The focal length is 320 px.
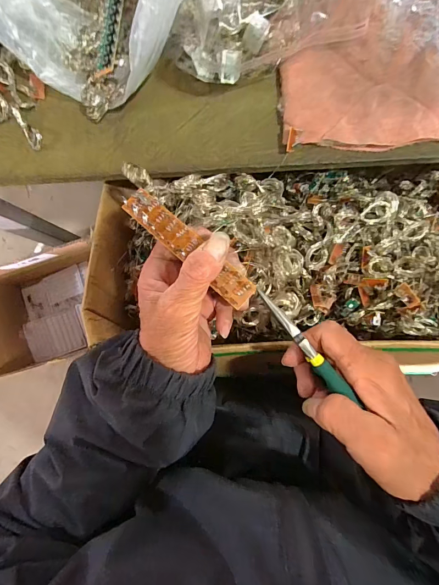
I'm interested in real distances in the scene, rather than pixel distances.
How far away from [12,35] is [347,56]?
0.32 m

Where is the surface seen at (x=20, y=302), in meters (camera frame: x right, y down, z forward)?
(-0.644, 0.030, 1.000)

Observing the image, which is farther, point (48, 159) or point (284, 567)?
point (48, 159)

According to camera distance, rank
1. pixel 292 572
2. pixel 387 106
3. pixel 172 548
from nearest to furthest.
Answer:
pixel 292 572 < pixel 172 548 < pixel 387 106

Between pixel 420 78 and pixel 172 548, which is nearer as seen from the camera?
pixel 172 548

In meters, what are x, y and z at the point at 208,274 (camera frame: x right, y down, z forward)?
(-0.008, -0.012, 0.207)

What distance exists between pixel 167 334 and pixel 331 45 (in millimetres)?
326

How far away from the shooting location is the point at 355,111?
0.32 m

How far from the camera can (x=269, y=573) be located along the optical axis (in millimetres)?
177

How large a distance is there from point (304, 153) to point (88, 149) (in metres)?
0.23

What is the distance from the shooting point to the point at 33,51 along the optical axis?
31.1 centimetres

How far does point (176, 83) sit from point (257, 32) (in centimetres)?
9.3

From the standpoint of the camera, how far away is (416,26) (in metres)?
0.33

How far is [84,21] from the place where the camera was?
338 mm

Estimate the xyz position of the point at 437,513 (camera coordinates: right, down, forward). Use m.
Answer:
(0.126, 0.129, 0.195)

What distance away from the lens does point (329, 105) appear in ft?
1.05

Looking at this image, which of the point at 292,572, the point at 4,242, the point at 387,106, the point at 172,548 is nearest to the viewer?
the point at 292,572

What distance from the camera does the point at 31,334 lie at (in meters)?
1.00

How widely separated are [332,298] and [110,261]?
24.8cm

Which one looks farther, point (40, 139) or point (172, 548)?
point (40, 139)

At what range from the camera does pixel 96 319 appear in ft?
1.05

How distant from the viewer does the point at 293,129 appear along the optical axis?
1.050 ft

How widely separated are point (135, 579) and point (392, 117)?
42.1 cm
